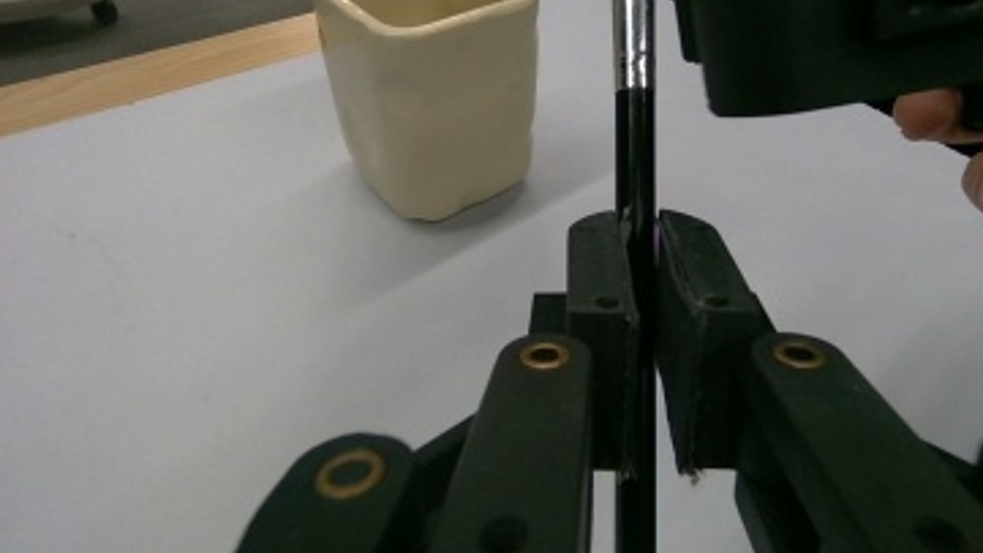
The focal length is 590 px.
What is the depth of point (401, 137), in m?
0.25
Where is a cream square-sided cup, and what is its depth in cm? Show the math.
Position in the image: (426, 6)
Endpoints: (335, 99), (535, 59)
Span in the image = √((535 - 335)² + (99 - 59)²) = 204 px
True span ≈ 9.6 cm
Distance = focal length · true span / span in the image = 590 · 9.6 / 204 = 27.8 cm
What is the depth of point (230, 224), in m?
0.29
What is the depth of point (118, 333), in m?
0.24
